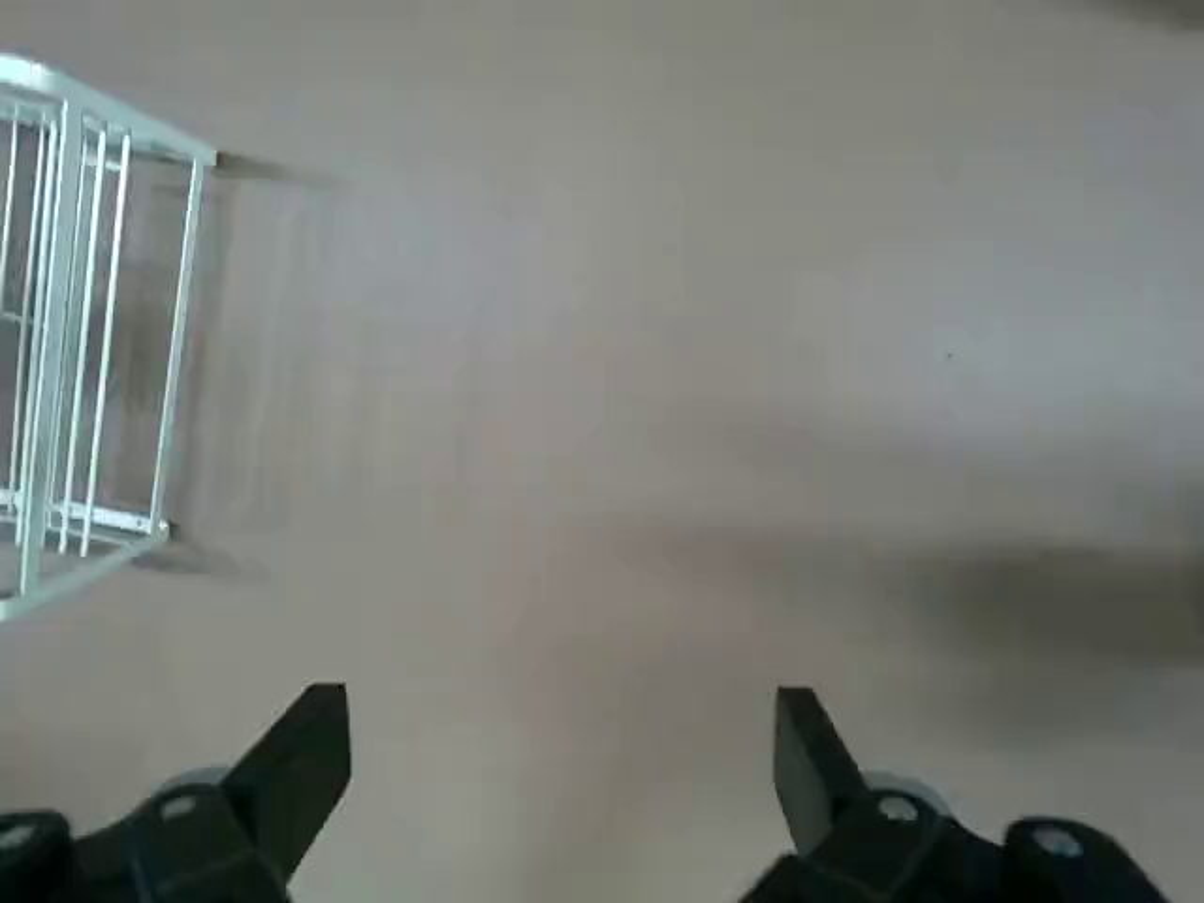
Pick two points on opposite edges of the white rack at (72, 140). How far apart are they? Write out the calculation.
Physical size ≈ 31.5 cm
Edge pixels: (108, 96), (108, 570)
Apparent size = 570 − 96 = 474 px
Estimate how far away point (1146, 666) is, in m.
0.629
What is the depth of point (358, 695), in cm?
62.5
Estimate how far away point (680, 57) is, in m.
0.551
